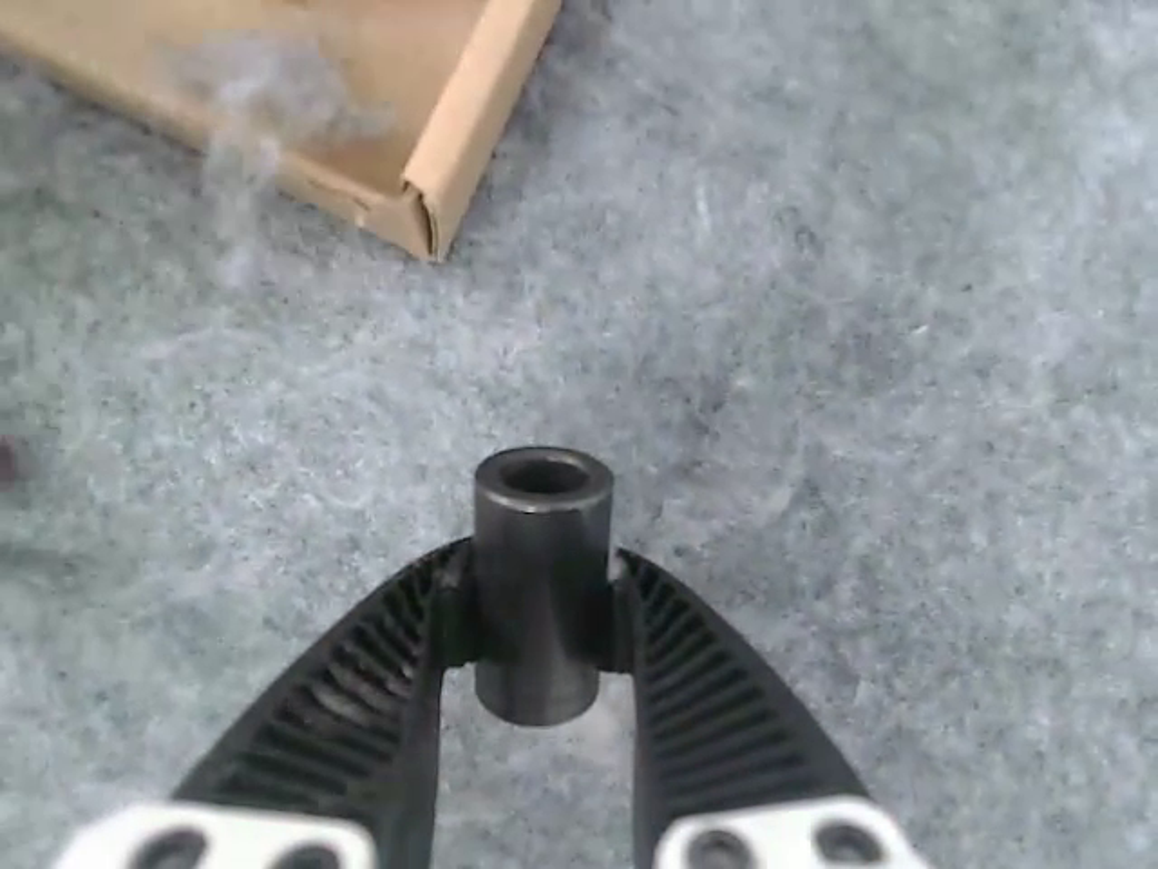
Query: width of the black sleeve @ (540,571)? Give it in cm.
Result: 2.0cm.
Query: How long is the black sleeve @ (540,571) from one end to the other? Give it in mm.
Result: 41mm.
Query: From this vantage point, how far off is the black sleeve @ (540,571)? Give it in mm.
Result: 112mm.
